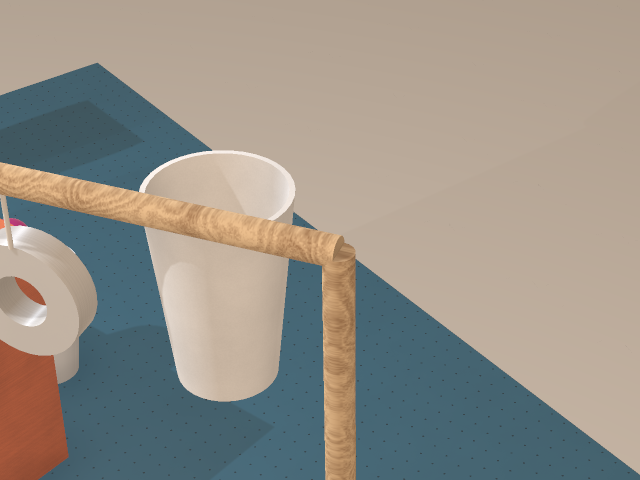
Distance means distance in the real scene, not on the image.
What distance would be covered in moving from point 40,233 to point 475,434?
0.568 m

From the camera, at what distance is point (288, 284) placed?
142.6cm

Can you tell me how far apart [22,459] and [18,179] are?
0.505 m

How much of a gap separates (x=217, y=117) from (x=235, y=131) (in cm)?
6.5

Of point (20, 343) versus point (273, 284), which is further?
point (20, 343)

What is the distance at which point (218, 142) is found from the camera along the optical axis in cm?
284.4

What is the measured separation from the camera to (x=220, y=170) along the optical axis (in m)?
0.784

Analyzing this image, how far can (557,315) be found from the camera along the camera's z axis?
7.864 feet

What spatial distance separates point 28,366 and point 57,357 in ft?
0.449

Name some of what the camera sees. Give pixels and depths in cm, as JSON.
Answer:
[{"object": "cup", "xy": [220, 279], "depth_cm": 73.6}]

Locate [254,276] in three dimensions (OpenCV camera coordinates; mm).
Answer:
(-32, 18, 742)

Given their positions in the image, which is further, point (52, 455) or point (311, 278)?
point (311, 278)

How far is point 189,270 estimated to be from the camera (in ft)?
2.414

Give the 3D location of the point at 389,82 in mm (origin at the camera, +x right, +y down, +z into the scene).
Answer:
(139, -316, 3024)

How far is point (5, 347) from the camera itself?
112.7 centimetres

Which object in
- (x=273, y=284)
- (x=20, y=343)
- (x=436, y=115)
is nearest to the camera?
(x=273, y=284)

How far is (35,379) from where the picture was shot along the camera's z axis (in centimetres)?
116.8

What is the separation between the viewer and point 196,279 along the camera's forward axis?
2.422 ft
